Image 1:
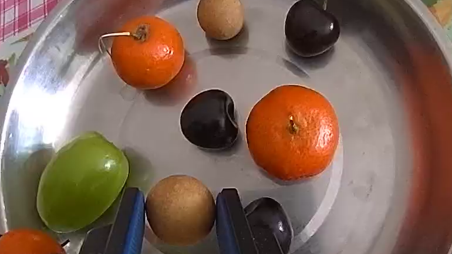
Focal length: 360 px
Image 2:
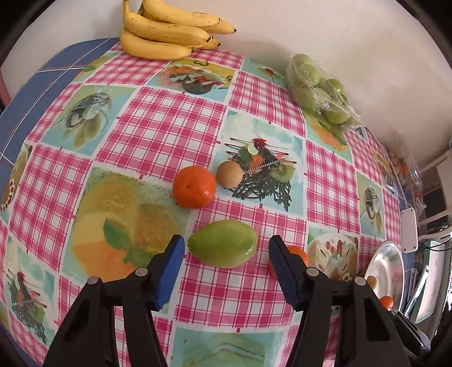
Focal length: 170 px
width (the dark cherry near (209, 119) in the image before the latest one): 2.7 cm
